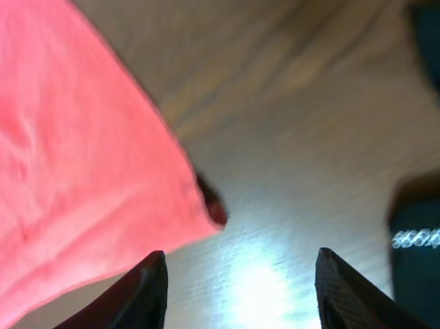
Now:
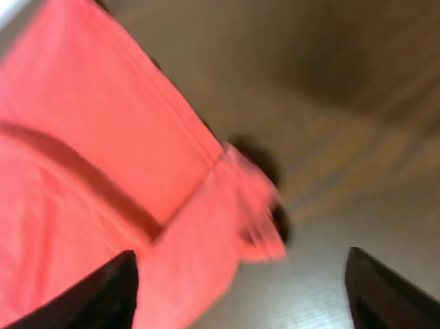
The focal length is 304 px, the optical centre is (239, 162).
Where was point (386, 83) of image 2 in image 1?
[258, 4]
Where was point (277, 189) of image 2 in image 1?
[159, 110]
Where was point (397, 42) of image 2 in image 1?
out of view
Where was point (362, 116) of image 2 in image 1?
[236, 38]
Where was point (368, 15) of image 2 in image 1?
out of view
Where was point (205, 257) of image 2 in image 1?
[94, 177]
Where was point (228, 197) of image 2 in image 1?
[113, 118]
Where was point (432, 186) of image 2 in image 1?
[291, 106]
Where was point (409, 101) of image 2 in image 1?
[277, 23]
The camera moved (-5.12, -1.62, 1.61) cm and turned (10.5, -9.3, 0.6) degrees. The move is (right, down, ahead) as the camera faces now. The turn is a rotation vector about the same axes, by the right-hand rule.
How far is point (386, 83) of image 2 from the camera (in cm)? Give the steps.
In image 1: (258, 4)
Lens distortion: small
Without the rotation = (258, 4) rotated by (-10.5, 9.3, -0.6) degrees = (304, 66)
Shift in x = 304 - 386 = -82 px
Pixels from centre = 304 - 239 = 65 px
Depth = (focal length * move right - pixels from centre * move ahead) / shift = (304 * (-5.12) - 65 * 1.61) / (-82) = (-1556.48 - 104.65) / (-82) = -1661.13 / (-82) = 20.3 cm
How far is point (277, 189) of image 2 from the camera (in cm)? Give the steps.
In image 1: (159, 110)
Lens distortion: small
Without the rotation = (159, 110) rotated by (-10.5, 9.3, -0.6) degrees = (211, 168)
Shift in x = 211 - 277 = -66 px
Pixels from centre = 211 - 239 = -28 px
Depth = (focal length * move right - pixels from centre * move ahead) / shift = (304 * (-5.12) - (-28) * 1.61) / (-66) = (-1556.48 - (-45.08)) / (-66) = -1511.4 / (-66) = 22.9 cm
